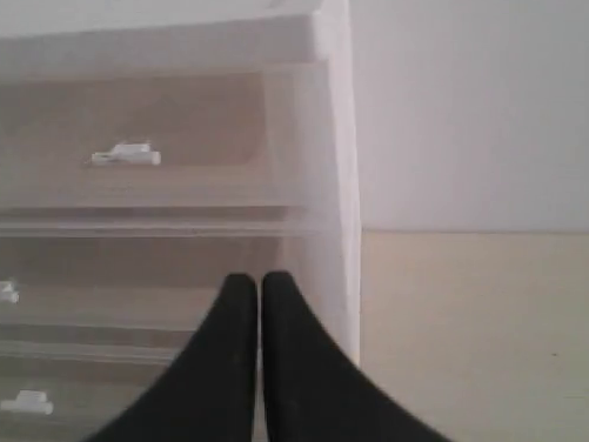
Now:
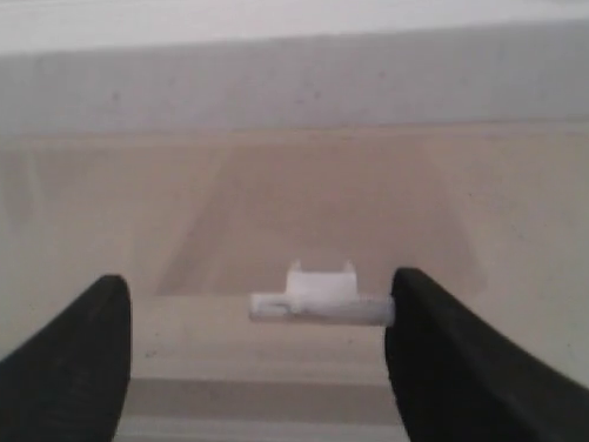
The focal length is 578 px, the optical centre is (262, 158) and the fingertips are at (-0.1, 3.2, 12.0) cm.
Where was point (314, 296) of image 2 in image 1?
[124, 153]
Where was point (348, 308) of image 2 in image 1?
[137, 156]
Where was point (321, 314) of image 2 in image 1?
[125, 160]
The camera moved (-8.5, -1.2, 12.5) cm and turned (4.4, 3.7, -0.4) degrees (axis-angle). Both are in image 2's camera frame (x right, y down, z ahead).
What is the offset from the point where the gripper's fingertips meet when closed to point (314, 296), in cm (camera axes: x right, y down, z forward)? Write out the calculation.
In image 1: (124, 153)
Lens distortion: small
Corrected for the turn = (124, 153) rotated by (-4.4, -3.7, 0.4) degrees = (83, 197)
Disparity in x = 83 - 314 = -231 px
Pixels from centre = 83 - 262 = -179 px
Depth = (focal length * move right - pixels from centre * move ahead) / disparity = (578 * (-8.5) - (-179) * 12.5) / (-231) = (-4913 - (-2237.5)) / (-231) = -2675.5 / (-231) = 11.6 cm
Right of the camera = (x - centre x) * depth / focal length = (314 - 262) * 11.6 / 578 = 1.0 cm
Down from the camera = (y - centre y) * depth / focal length = (296 - 158) * 11.6 / 578 = 2.8 cm
From the fingertips = (right, down, depth) - fingertips = (1.0, 2.8, 11.6) - (-0.1, 3.2, 12.0) = (1.1, -0.4, -0.4) cm
Would the fingertips close on that exact spot? yes
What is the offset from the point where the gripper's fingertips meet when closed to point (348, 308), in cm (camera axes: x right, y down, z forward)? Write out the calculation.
In image 1: (137, 156)
Lens distortion: small
Corrected for the turn = (137, 156) rotated by (-4.4, -3.7, 0.4) degrees = (97, 200)
Disparity in x = 97 - 348 = -251 px
Pixels from centre = 97 - 262 = -165 px
Depth = (focal length * move right - pixels from centre * move ahead) / disparity = (578 * (-8.5) - (-165) * 12.5) / (-251) = (-4913 - (-2062.5)) / (-251) = -2850.5 / (-251) = 11.4 cm
Right of the camera = (x - centre x) * depth / focal length = (348 - 262) * 11.4 / 578 = 1.7 cm
Down from the camera = (y - centre y) * depth / focal length = (308 - 158) * 11.4 / 578 = 3.0 cm
From the fingertips = (right, down, depth) - fingertips = (1.7, 3.0, 11.4) - (-0.1, 3.2, 12.0) = (1.8, -0.2, -0.6) cm
Would the fingertips close on that exact spot? yes
